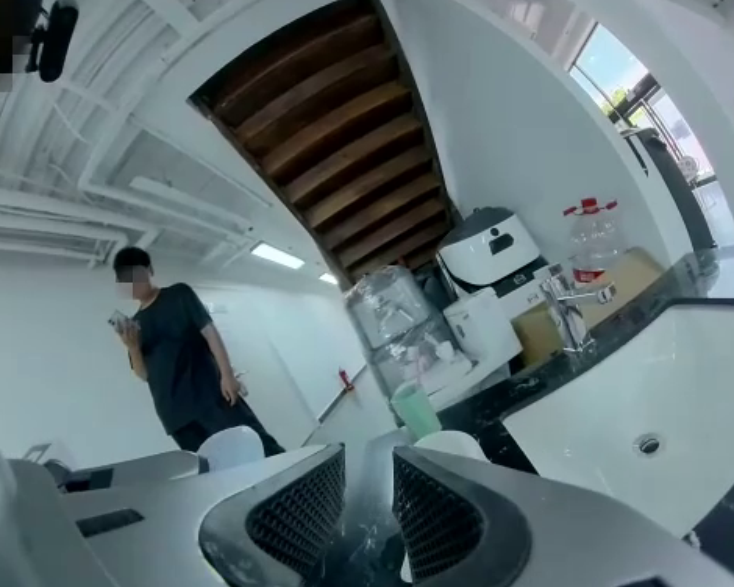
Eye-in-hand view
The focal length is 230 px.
What distance is the spot at (x=450, y=344) from the camera at (meters)?
=> 1.11 m
How much farther from the viewer is the spot at (x=392, y=348) than the spot at (x=461, y=377) (meters)?
=> 0.47 m
Could you tell me how far apart the spot at (x=250, y=177) and the spot at (x=370, y=261) really are (meters)?
=> 1.39 m
Say which is nearer to the lens: the spot at (x=370, y=261) or the spot at (x=250, y=177).
=> the spot at (x=250, y=177)
farther from camera: the spot at (x=261, y=239) or the spot at (x=188, y=191)?
=> the spot at (x=261, y=239)
